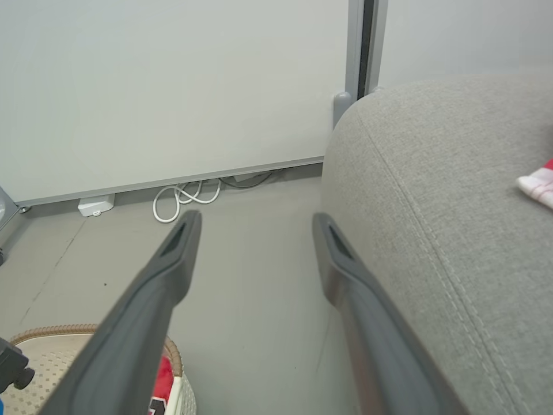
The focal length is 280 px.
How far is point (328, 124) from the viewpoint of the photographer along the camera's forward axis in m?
0.689

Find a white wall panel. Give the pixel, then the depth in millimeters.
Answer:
(122, 86), 578 millimeters

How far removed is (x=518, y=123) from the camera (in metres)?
0.242

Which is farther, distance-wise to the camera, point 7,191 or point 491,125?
point 7,191

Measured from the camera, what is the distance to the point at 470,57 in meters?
0.612

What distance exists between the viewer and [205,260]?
0.626 meters

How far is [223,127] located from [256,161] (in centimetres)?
12.6

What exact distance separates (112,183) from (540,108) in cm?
84.2

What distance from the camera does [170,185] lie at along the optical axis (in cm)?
84.1

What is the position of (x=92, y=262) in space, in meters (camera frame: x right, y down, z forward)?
(-0.451, 0.135, 0.654)

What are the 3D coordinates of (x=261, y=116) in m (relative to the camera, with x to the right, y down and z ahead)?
(-0.037, -0.214, 0.657)

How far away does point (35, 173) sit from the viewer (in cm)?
69.6

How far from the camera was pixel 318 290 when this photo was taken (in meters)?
0.548

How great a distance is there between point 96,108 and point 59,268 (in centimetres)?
40.0

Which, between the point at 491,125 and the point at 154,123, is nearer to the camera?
the point at 491,125

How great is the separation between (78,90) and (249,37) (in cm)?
38.7

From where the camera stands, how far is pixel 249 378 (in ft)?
1.457

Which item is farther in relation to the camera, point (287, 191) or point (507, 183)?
point (287, 191)
